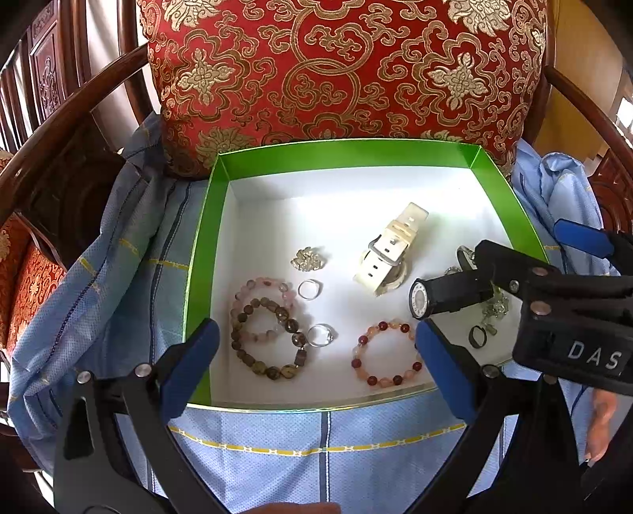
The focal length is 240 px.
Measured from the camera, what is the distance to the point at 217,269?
185 mm

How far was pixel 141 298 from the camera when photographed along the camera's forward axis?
196mm

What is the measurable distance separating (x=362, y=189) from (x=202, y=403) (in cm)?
24.2

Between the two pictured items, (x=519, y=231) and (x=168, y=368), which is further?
(x=519, y=231)

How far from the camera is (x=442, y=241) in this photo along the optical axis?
0.23m

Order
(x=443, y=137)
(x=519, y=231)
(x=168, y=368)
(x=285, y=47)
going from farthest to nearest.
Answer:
(x=443, y=137)
(x=519, y=231)
(x=285, y=47)
(x=168, y=368)

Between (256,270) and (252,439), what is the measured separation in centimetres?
15.1

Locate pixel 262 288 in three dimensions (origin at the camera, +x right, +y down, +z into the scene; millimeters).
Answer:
(-47, 31, 208)

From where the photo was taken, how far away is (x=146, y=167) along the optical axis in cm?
25.2

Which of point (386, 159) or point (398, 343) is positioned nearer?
point (398, 343)

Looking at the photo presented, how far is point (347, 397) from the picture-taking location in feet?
0.54

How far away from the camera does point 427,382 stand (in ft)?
0.54

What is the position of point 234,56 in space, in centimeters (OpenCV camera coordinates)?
(-6.6, -16.1, 14.2)

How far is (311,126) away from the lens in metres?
0.20

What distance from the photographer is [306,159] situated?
0.706 ft

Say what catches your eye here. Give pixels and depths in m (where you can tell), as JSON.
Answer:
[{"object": "blue cloth", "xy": [300, 443], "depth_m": 0.146}, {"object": "wooden chair", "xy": [59, 127]}, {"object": "brown bead bracelet", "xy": [265, 335]}, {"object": "red bead bracelet", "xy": [385, 353]}, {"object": "green box", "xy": [201, 237], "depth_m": 0.161}, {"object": "cream watch", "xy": [390, 247], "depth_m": 0.163}]

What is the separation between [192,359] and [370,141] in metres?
0.21

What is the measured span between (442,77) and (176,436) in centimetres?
38.1
